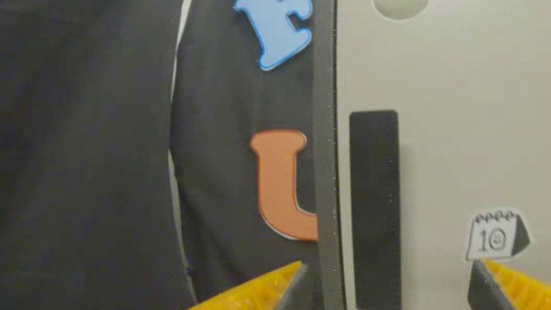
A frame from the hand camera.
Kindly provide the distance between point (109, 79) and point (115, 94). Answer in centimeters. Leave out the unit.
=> 5.5
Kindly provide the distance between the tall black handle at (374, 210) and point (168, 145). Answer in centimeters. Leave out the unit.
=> 102.1
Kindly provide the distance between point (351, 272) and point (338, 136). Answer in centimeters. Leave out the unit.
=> 11.5
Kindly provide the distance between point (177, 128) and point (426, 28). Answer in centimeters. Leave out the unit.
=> 102.6
